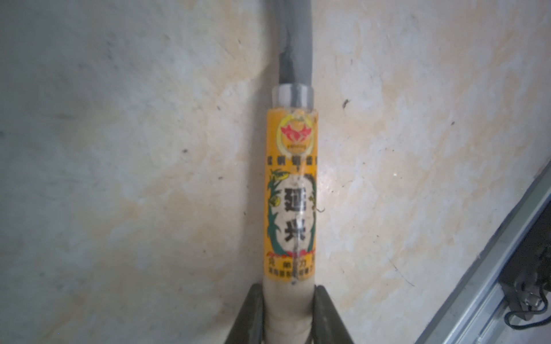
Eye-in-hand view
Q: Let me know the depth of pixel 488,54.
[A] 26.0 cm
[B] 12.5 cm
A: B
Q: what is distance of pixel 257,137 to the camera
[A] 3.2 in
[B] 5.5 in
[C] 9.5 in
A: A
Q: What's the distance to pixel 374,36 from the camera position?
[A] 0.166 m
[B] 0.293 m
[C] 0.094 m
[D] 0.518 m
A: C
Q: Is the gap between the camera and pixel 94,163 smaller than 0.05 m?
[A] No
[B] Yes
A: A
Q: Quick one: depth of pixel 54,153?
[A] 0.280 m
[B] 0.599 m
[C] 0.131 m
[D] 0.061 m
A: D
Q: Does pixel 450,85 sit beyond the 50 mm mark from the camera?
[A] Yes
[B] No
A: A
